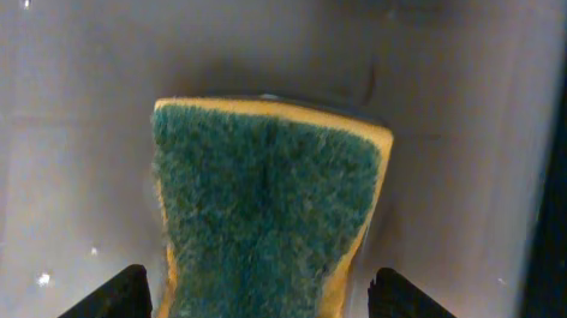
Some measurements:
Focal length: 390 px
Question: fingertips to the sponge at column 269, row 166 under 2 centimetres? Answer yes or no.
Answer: no

